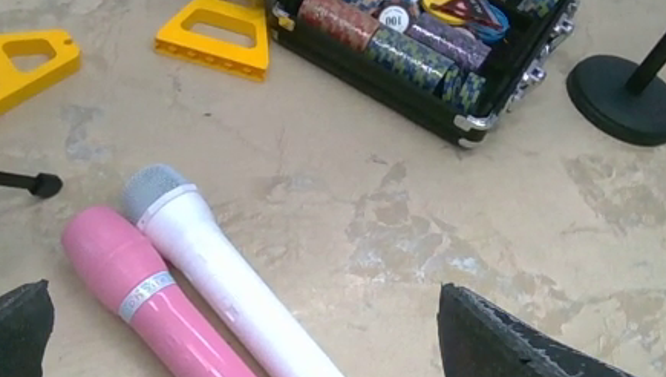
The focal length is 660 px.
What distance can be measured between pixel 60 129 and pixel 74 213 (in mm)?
76

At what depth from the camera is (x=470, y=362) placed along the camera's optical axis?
126 millimetres

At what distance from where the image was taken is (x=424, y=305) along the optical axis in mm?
450

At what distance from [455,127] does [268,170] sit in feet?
0.517

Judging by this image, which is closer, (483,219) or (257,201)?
(257,201)

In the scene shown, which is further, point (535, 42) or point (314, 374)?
point (535, 42)

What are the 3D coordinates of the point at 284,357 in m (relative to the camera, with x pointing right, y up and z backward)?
(-0.028, -0.095, -0.368)

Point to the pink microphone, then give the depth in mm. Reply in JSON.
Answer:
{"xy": [210, 367], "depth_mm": 350}

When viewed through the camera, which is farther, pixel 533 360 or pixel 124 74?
pixel 124 74

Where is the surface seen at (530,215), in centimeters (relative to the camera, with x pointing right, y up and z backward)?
(15.3, -2.1, -52.8)

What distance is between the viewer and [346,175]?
1.658 feet

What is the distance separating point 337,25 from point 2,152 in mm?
282

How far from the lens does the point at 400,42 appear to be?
21.56 inches

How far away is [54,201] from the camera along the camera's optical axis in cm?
42.4

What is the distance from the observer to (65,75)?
0.491m

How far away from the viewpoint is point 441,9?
2.071 ft

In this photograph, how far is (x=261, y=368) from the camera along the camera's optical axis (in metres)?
0.388

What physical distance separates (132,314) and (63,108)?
19.5 cm
